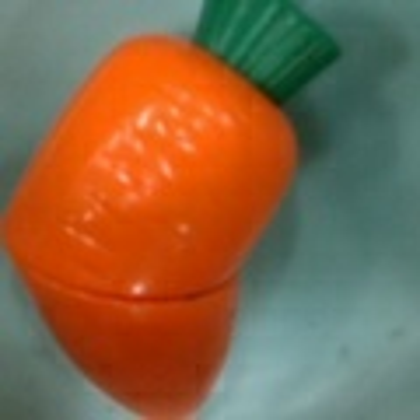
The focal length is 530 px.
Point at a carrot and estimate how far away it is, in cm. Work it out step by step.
Pixel: (131, 229)
Endpoints: (45, 143), (264, 227)
Apparent size = sqrt((264 - 45)**2 + (227 - 143)**2) = 235 px
True size ~ 3.3 cm
Depth = focal length * true size / apparent size = 530 * 3.3 / 235 = 7.4 cm
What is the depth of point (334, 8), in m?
0.10
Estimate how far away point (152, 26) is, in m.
0.10
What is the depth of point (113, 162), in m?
0.07
